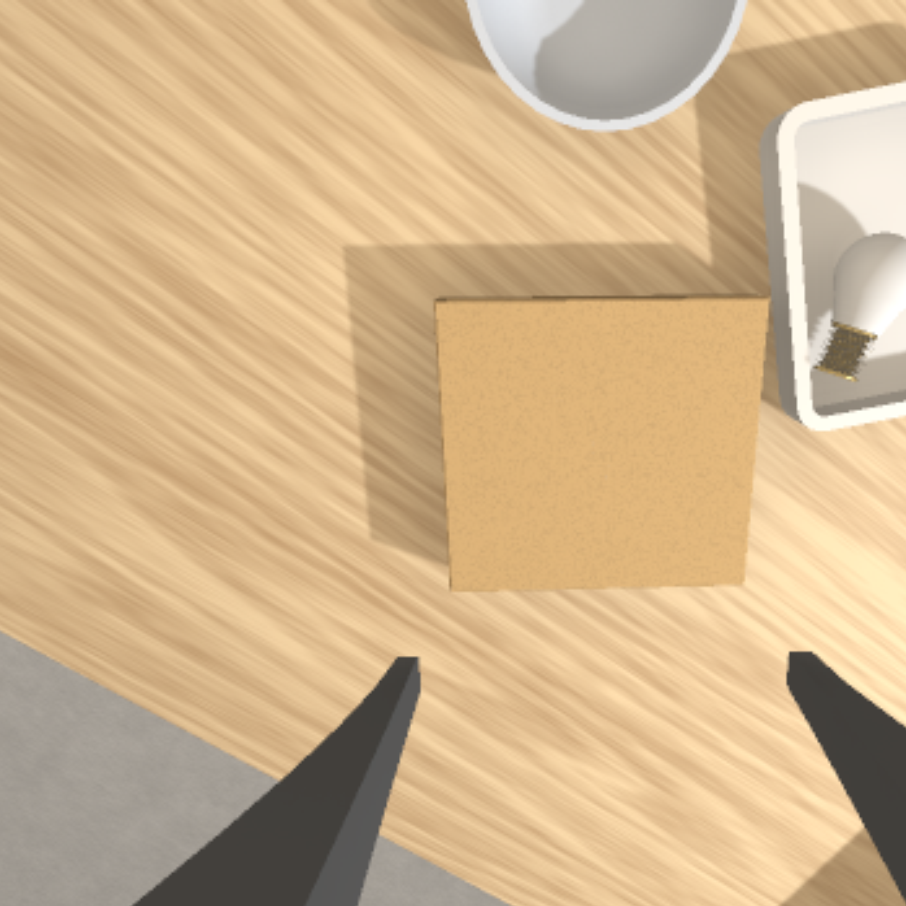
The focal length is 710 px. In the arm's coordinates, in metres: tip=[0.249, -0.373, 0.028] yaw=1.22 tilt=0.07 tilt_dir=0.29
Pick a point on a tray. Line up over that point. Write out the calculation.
Tray: pixel (886, 188)
Where the gripper would land: (567, 497)
Gap right in the picture ≈ 0.115 m
Gap up in the picture ≈ 0.104 m
Picture right, in the arm's axes = (cos(yaw), sin(yaw)) = (cos(1.22), sin(1.22)) = (0.344, 0.939)
Picture up, in the arm's axes = (-sin(yaw), cos(yaw)) = (-0.939, 0.344)
Move = gap right * picture right + gap up * picture up = 0.115 * (0.344, 0.939) + 0.104 * (-0.939, 0.344) = (-0.058, 0.144) m
New position = tip + move = (0.249, -0.373) + (-0.058, 0.144) = (0.191, -0.229) m
Length of the move = sqrt((-0.058)^2 + 0.144^2) = 0.155 m
Lined up to begin with (within 0.02 m)? 0.155 >= 0.02, so no
